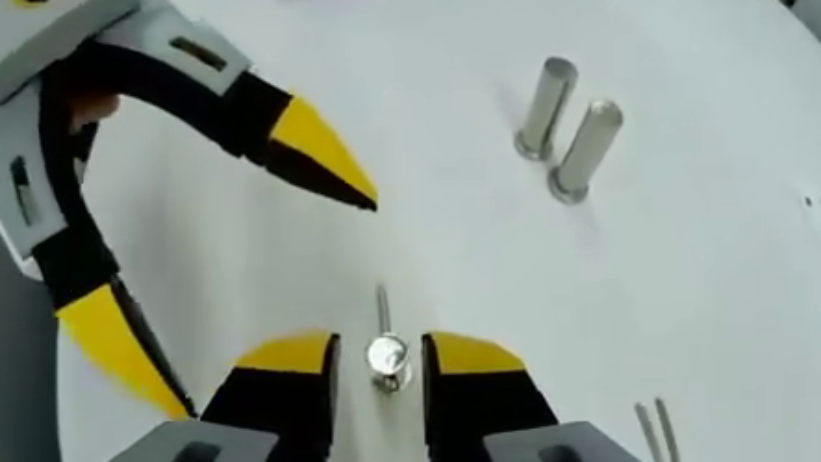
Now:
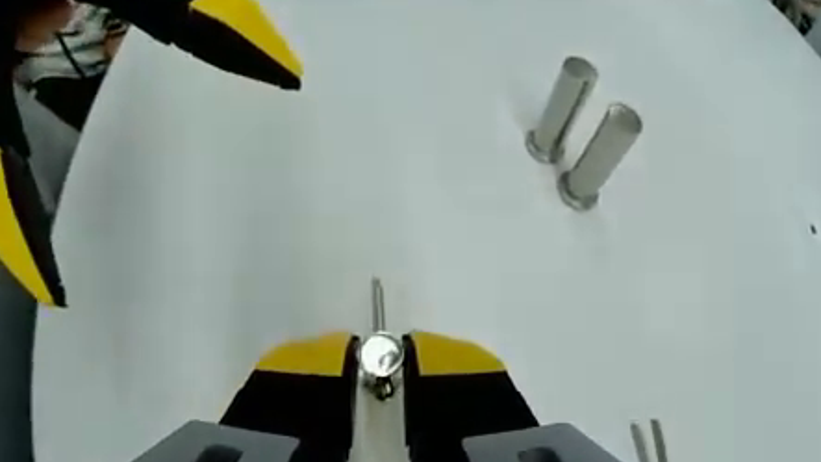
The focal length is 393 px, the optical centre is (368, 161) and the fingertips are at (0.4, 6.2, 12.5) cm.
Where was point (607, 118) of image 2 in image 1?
[589, 114]
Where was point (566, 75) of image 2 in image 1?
[547, 75]
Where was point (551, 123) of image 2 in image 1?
[537, 122]
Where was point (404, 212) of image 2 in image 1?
[403, 218]
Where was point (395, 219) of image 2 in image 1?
[395, 226]
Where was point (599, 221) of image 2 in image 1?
[589, 213]
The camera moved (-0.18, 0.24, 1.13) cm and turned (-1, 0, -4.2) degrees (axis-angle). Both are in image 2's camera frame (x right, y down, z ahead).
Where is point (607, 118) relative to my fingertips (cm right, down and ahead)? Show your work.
In image 1: (589, 114)
Lens distortion: too large to triangulate
Estimated depth: about 15.8 cm
Right of the camera: about 11.1 cm
Down from the camera: about -2.0 cm
From the fingertips = (right, down, depth) - fingertips = (11.1, -2.0, 15.8) - (0.4, 6.2, 12.5) = (10.7, -8.2, 3.3) cm
If I closed now, would that point be between the fingertips? no
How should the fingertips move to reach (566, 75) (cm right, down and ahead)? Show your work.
In image 1: (547, 75)
Lens distortion: too large to triangulate
Estimated depth: about 17.5 cm
Right of the camera: about 9.8 cm
Down from the camera: about -4.3 cm
From the fingertips = (right, down, depth) - fingertips = (9.8, -4.3, 17.5) - (0.4, 6.2, 12.5) = (9.4, -10.5, 5.0) cm
If I closed now, would that point be between the fingertips? no
